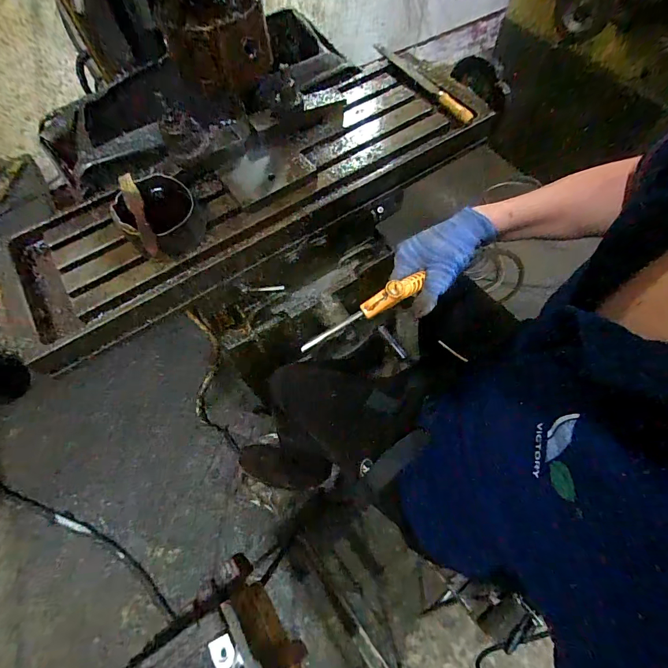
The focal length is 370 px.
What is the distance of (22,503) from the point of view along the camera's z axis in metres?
1.200

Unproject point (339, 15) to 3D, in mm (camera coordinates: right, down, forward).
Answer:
(25, -1459, 1697)

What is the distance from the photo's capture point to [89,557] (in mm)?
1152

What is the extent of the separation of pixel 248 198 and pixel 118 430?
115.7cm

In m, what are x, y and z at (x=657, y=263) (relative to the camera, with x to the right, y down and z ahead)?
(0.183, -0.040, 0.209)

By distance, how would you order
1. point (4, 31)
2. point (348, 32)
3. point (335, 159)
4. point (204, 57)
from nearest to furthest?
point (204, 57) < point (335, 159) < point (4, 31) < point (348, 32)

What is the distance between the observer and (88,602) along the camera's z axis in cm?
109.9

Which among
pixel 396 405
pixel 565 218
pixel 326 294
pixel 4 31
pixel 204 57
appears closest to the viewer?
pixel 565 218

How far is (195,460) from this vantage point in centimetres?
124.7

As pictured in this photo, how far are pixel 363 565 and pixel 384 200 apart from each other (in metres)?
1.040

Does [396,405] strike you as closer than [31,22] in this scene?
Yes

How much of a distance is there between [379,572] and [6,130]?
77.66 inches

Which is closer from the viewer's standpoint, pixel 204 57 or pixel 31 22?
pixel 204 57

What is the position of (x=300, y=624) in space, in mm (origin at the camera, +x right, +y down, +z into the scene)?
(-94, 809, 1031)

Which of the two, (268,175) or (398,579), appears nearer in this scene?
(268,175)

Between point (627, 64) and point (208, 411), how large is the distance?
172.1 centimetres

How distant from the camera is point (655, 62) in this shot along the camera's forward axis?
3.599ft

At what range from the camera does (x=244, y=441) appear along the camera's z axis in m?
1.100

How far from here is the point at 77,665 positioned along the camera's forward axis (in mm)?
1023

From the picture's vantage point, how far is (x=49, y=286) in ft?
1.818

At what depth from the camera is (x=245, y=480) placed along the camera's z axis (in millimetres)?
998

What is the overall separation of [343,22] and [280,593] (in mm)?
2321

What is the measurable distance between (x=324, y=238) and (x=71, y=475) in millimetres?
1236
